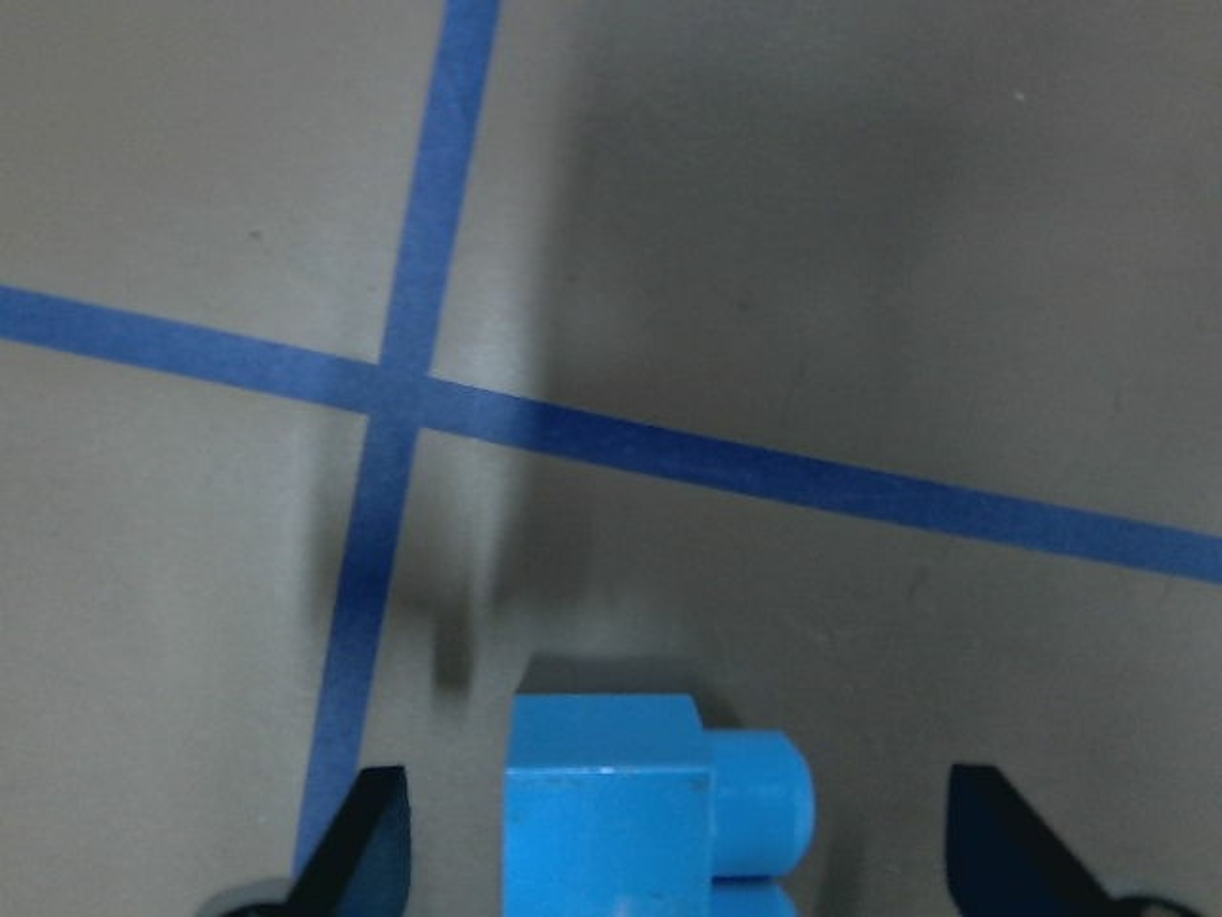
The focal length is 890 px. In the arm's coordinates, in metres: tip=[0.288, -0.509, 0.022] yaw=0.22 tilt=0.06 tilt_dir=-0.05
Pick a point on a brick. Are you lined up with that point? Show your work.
Brick: pixel (610, 803)
Going straight down, the gripper lands at: (684, 779)
Gap right in the image ≈ -0.014 m
Gap up in the image ≈ -0.002 m
Image right, in the arm's axes = (cos(yaw), sin(yaw)) = (cos(0.22), sin(0.22)) = (0.976, 0.218)
Image up, in the arm's axes = (-sin(yaw), cos(yaw)) = (-0.218, 0.976)
Move = gap right · image right + gap up · image up = -0.014 · (0.976, 0.218) + (-0.002) · (-0.218, 0.976) = (-0.013, -0.005) m
Goal = tip + move = (0.288, -0.509) + (-0.013, -0.005) = (0.275, -0.514) m
Length of the move = √((-0.013)² + (-0.005)²) = 0.014 m
Lined up (within 0.02 m)? 0.014 < 0.02, so yes
